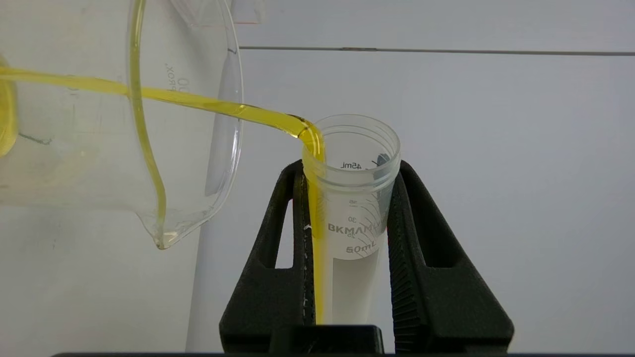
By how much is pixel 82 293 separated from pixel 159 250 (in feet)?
0.258

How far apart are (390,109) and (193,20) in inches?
9.27

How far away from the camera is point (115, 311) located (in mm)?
218

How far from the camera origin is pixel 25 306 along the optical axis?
0.154m

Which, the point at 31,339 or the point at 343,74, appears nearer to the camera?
the point at 31,339

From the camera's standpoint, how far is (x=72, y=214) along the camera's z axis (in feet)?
0.587

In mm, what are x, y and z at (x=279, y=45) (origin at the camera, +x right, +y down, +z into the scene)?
(-52, -178, 417)

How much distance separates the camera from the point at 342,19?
1.379 ft

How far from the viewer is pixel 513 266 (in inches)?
13.79

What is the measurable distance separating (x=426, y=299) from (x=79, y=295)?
0.208 metres

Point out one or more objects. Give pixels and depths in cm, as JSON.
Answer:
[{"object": "tube", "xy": [351, 198], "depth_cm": 8.8}]

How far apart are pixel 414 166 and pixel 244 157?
201 mm

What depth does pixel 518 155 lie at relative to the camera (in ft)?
1.226

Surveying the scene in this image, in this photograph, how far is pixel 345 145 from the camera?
0.104 meters

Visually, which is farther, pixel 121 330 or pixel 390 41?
pixel 390 41

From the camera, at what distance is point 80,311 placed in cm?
18.7

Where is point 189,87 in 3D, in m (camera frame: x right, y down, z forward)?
(-0.130, -0.096, 0.322)

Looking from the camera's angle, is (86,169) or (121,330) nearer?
(86,169)
